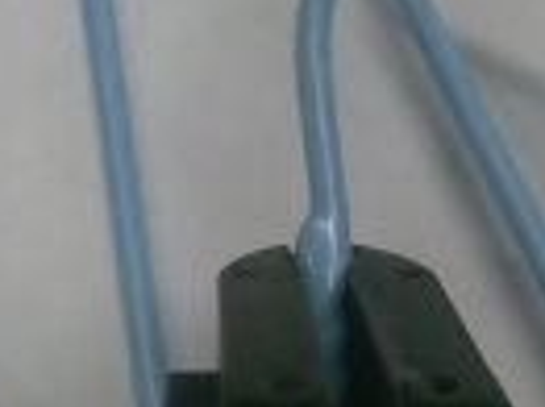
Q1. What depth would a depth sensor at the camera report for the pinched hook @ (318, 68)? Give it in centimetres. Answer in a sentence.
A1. Relative to the camera, the pinched hook @ (318, 68) sits at a depth of 11.1 centimeters.

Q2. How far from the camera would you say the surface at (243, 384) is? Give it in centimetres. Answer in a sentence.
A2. From the viewpoint of this photo, the surface at (243, 384) is 7.6 centimeters away.

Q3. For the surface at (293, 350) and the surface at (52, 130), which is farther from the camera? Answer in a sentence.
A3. Depth comparison of the surface at (293, 350) and the surface at (52, 130): the farther is the surface at (52, 130).

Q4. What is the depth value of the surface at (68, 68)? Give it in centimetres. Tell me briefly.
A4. The surface at (68, 68) is at a depth of 14.1 centimeters.

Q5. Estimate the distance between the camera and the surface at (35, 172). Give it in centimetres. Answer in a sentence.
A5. From the lens, the surface at (35, 172) is about 13.5 centimeters away.

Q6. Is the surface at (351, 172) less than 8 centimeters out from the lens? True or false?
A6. False.

